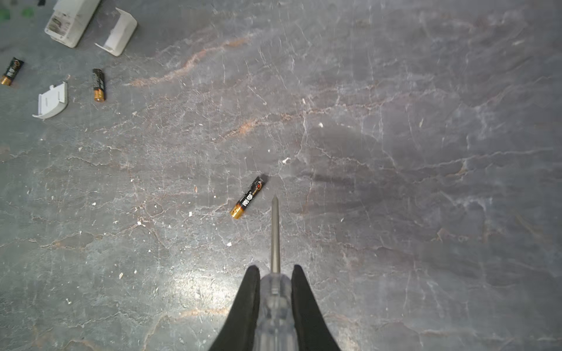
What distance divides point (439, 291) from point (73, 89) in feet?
1.561

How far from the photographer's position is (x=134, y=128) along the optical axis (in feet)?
0.797

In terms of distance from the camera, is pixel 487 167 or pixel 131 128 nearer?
pixel 487 167

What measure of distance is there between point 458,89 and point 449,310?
0.556 ft

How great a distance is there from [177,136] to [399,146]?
23.0cm

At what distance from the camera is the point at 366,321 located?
6.28 inches

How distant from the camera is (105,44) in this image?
27.6 centimetres

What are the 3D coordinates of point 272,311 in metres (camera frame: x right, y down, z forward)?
(-0.001, 0.048, 0.071)

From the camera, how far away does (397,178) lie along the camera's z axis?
0.171 metres

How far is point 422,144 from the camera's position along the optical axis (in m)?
0.171

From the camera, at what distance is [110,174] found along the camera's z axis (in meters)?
0.239

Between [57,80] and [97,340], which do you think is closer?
[97,340]

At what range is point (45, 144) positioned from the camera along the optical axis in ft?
0.898

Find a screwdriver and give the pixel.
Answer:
(275, 231)

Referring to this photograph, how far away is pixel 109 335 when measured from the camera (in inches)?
8.11

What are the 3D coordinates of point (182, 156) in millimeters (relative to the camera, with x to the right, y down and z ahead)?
(-105, -11, 221)

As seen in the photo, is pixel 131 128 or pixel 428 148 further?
pixel 131 128

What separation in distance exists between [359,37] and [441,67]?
0.259 ft
